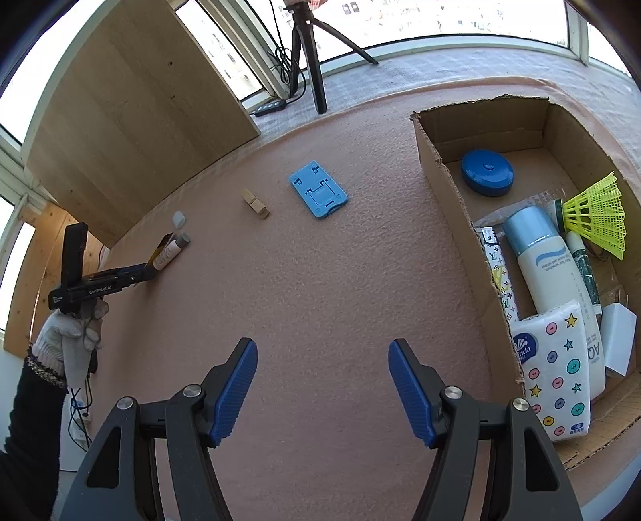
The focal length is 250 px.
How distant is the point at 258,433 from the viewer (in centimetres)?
17.6

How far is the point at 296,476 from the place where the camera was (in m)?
0.150

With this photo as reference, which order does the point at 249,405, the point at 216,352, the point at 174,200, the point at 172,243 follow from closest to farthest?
the point at 249,405 → the point at 216,352 → the point at 172,243 → the point at 174,200

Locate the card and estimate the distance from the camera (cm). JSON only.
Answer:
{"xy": [160, 251], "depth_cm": 30.3}

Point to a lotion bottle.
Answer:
(553, 269)

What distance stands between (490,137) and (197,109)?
0.403 meters

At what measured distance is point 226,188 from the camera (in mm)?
319

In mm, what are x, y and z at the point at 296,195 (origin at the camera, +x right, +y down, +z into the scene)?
(-27, -88, 255)

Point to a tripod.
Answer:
[309, 60]

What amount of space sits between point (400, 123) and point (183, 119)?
0.336 m

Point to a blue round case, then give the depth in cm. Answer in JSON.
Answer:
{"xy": [487, 172], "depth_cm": 15.6}

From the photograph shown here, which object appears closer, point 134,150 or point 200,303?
point 200,303

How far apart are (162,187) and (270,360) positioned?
426mm

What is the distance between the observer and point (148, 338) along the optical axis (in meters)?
0.282

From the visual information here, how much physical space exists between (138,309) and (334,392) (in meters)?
0.342

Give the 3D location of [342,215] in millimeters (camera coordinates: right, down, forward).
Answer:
(19, -58, 221)

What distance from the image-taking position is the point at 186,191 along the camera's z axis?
0.384m

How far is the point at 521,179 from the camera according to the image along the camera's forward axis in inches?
6.11

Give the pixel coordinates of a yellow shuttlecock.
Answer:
(597, 213)

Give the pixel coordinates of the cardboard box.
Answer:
(453, 200)

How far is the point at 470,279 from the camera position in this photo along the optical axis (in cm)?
15.0

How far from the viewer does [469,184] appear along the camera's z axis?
0.553ft

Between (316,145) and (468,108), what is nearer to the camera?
(468,108)
